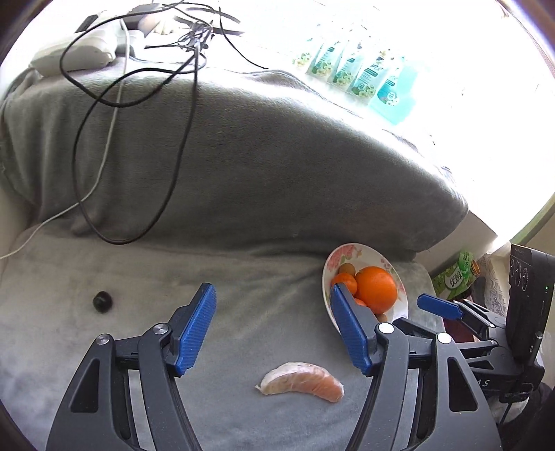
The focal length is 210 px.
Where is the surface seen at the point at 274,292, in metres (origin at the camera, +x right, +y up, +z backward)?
(0.002, -0.080, -0.266)

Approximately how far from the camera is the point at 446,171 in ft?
1.113

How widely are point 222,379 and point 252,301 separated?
0.333 ft

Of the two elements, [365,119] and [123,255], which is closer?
[123,255]

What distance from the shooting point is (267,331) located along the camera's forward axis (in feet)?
0.767

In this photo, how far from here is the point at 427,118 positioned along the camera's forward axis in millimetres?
945

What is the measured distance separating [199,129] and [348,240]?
0.892ft

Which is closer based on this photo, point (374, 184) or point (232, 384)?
point (232, 384)

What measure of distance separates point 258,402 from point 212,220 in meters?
0.225

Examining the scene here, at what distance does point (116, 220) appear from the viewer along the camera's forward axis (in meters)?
0.231

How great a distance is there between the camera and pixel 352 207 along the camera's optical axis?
0.271 m

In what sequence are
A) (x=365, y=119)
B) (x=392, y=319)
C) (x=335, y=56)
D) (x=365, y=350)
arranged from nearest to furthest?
1. (x=365, y=350)
2. (x=365, y=119)
3. (x=392, y=319)
4. (x=335, y=56)

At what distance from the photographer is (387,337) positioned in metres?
0.067

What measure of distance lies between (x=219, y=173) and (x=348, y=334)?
0.180m

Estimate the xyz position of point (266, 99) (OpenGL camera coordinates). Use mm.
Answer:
(-6, 110, -156)

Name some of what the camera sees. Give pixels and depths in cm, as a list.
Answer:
- dark round fruit [102, 301]: 16.4 cm
- plate [329, 274]: 28.6 cm
- peeled citrus segment [301, 381]: 19.4 cm

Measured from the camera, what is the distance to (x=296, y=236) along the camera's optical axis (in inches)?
12.09

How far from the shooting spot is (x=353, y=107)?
19.60 inches
